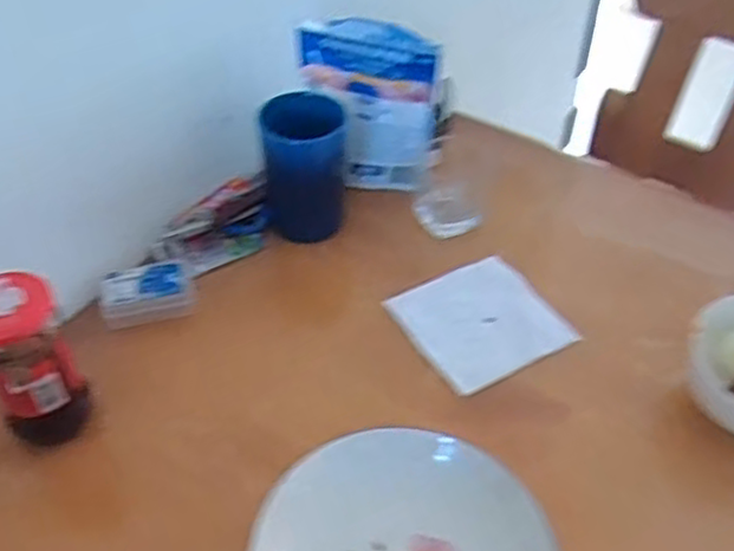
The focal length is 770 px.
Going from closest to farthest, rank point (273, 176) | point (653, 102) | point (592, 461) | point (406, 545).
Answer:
point (406, 545), point (592, 461), point (273, 176), point (653, 102)

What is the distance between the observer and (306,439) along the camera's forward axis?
24.45 inches

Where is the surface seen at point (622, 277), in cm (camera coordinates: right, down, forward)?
(24.9, 0.2, 75.8)

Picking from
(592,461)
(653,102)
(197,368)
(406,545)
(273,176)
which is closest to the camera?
(406,545)

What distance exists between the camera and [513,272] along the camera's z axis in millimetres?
747

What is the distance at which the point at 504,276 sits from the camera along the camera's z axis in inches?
29.33

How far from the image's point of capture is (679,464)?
23.56 inches

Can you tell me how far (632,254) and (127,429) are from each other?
0.51 meters

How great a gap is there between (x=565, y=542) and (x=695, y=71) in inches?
26.91

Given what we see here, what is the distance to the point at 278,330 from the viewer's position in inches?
27.66

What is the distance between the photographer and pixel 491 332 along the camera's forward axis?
0.69 metres

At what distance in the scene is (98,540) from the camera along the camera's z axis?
556mm

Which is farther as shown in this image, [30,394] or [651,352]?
[651,352]

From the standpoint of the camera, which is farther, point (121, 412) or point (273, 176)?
point (273, 176)

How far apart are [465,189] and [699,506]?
0.38m

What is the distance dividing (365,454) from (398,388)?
12.8 cm

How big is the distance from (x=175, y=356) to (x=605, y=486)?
0.37 metres

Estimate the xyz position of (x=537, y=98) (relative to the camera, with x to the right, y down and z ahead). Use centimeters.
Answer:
(40.4, -42.1, 184.8)

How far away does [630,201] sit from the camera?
89.3cm

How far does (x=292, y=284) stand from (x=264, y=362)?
0.322 ft

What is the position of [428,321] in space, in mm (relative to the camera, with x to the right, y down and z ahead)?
(55, 41, 699)

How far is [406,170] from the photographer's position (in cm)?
82.7

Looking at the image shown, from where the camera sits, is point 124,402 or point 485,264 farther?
point 485,264
